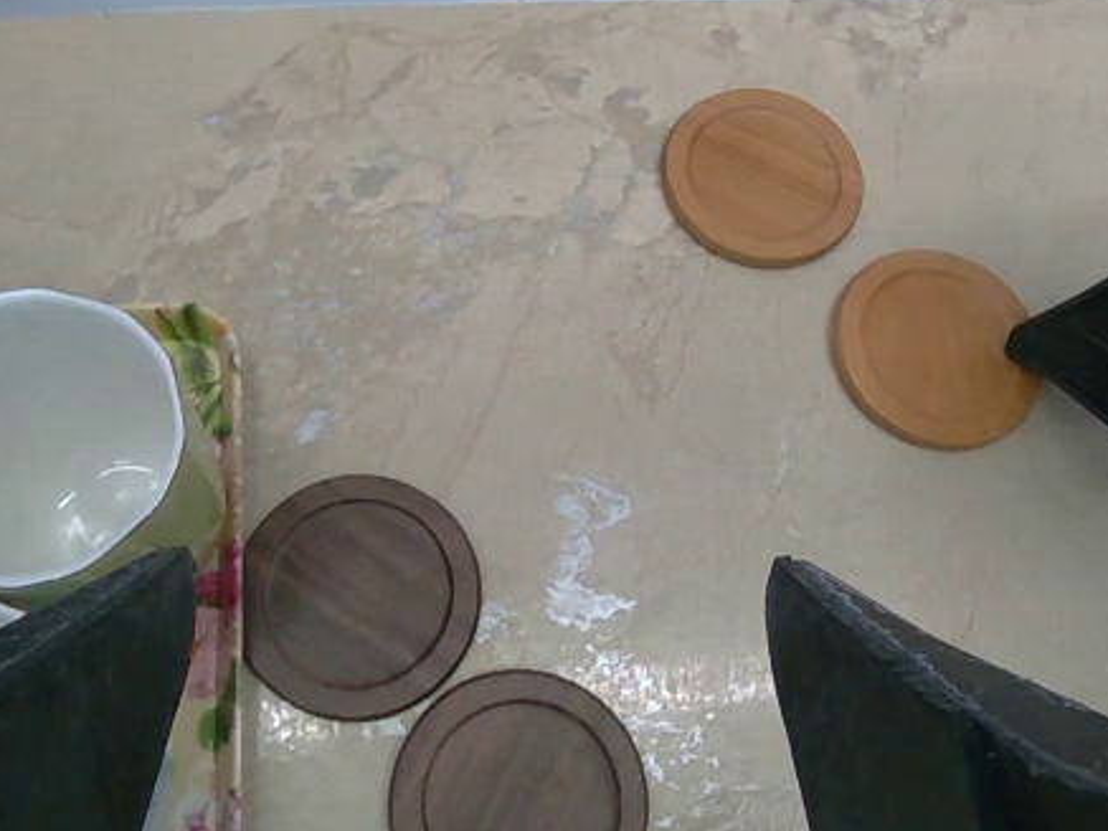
distant one of the tan coaster at pixel (761, 173), the dark coaster at pixel (521, 786): tan coaster
the tan coaster at pixel (761, 173) est. width (cm): 8.9
3D dist the tan coaster at pixel (761, 173) to the dark coaster at pixel (521, 786) (cm): 27.6
